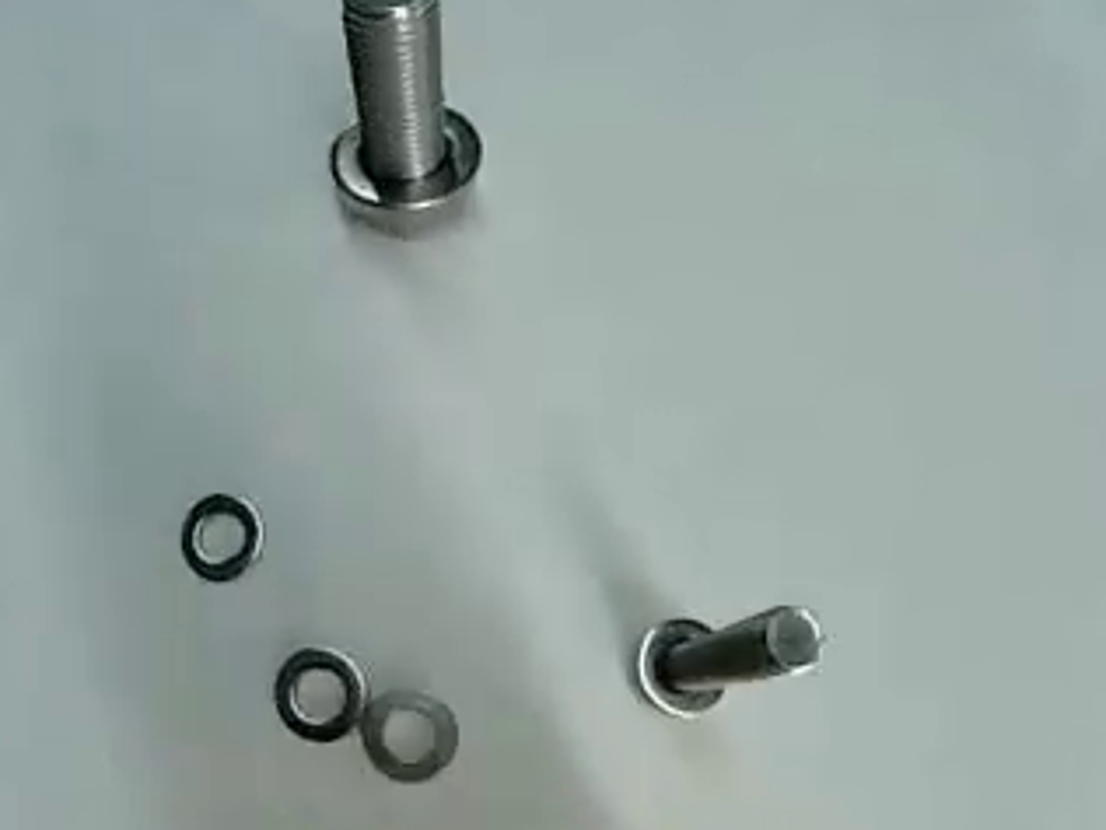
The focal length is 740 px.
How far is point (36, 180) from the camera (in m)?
0.18
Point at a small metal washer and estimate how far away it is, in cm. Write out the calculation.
Pixel: (386, 705)
Endpoints: (362, 737), (456, 737)
Apparent size = 456 − 362 = 94 px
Real size ≈ 1.9 cm
Depth = focal length × real size / apparent size = 740 × 1.9 / 94 = 15.0 cm
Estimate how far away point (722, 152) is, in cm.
18.9
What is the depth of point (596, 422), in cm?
16.4
